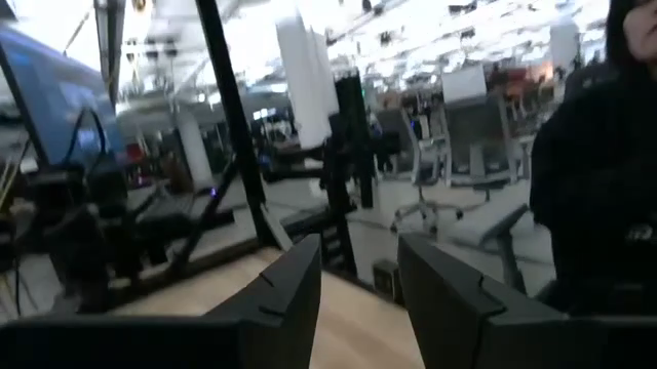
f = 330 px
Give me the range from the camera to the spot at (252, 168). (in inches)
31.4 in
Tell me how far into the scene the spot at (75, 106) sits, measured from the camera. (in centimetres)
111.3 cm
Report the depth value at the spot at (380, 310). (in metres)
0.456 m
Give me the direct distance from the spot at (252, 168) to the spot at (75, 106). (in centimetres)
78.1 cm
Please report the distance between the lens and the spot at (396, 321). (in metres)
0.423 m
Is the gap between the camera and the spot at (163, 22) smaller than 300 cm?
No
